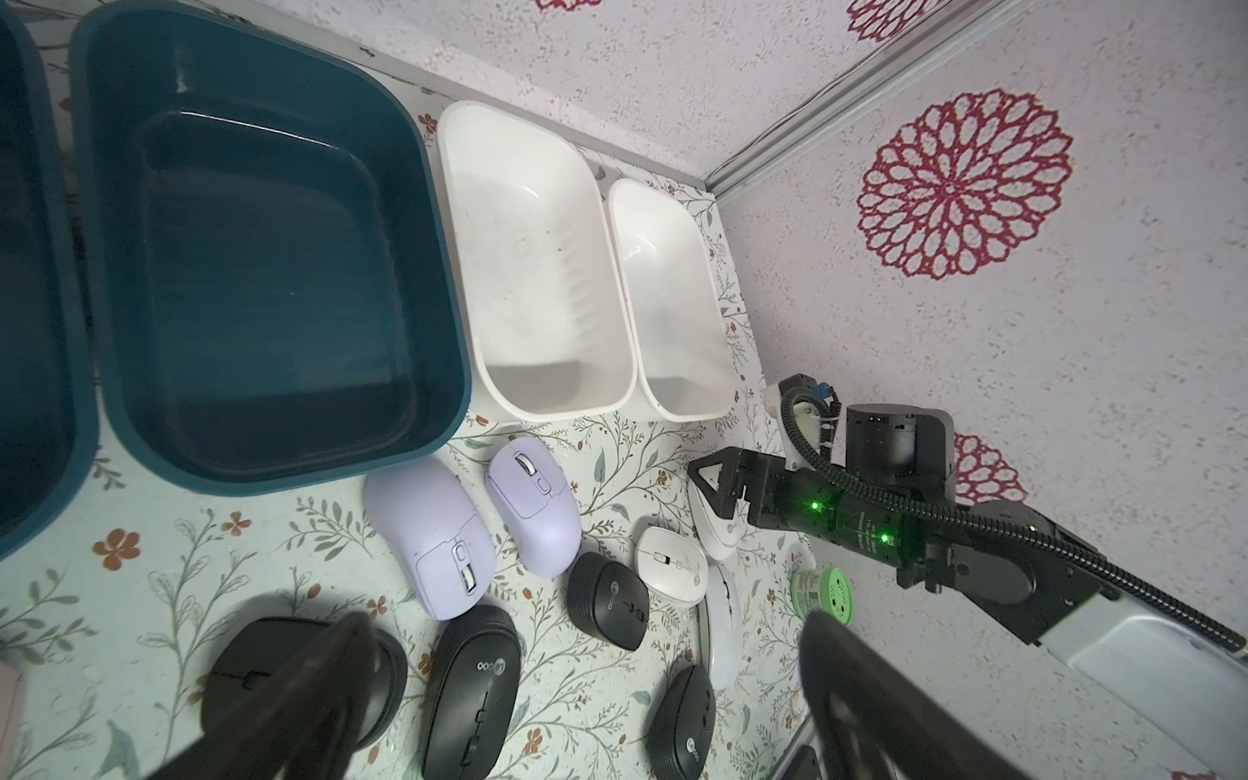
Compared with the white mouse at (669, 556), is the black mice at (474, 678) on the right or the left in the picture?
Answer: Left.
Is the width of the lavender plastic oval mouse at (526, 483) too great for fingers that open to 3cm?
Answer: Yes.
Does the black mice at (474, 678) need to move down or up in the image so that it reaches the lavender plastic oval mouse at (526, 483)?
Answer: Up.
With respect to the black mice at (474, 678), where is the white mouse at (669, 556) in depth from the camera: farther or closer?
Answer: Farther.
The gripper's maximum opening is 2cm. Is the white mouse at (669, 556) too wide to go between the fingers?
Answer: Yes.
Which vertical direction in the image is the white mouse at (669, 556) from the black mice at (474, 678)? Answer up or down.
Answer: Up.
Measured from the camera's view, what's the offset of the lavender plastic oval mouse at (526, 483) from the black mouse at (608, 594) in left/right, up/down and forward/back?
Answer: Left 6.5cm, then up 9.2cm, then back 2.2cm.
